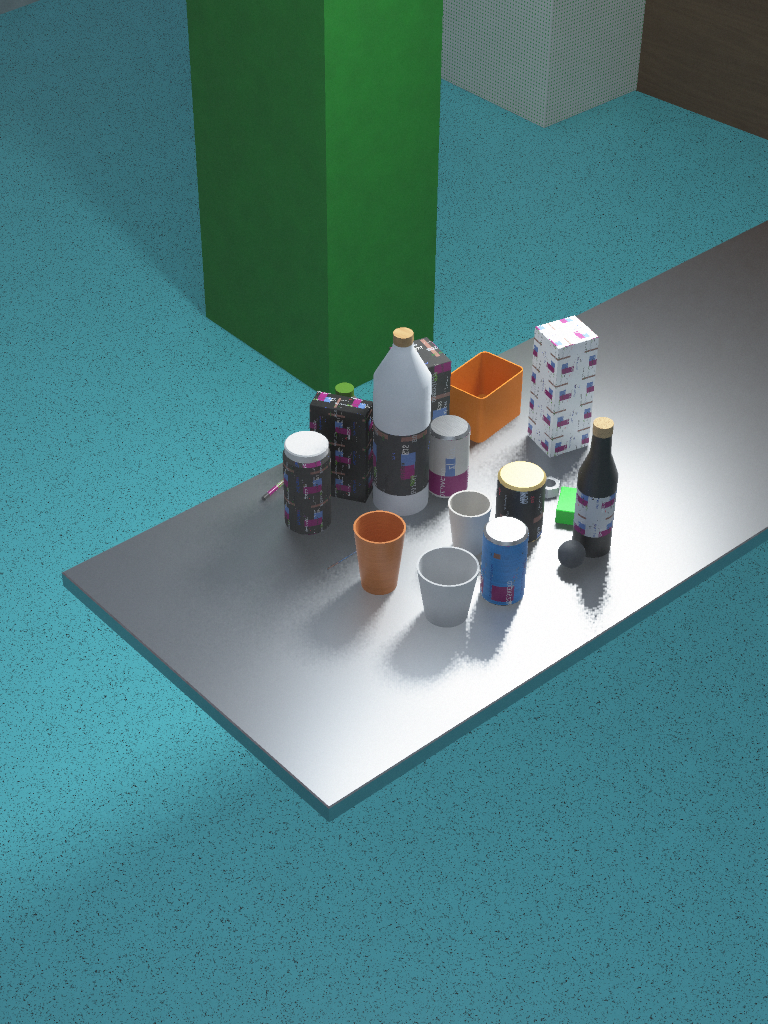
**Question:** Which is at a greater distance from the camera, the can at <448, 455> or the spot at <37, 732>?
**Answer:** the spot at <37, 732>

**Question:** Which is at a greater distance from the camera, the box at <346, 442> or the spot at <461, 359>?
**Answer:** the spot at <461, 359>

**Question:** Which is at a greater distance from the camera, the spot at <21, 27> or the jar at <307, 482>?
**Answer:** the spot at <21, 27>

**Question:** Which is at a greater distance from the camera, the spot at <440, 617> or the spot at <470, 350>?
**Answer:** the spot at <470, 350>

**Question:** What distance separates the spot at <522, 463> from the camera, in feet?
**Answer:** approx. 9.0 feet

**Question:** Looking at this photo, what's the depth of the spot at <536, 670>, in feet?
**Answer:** approx. 8.3 feet

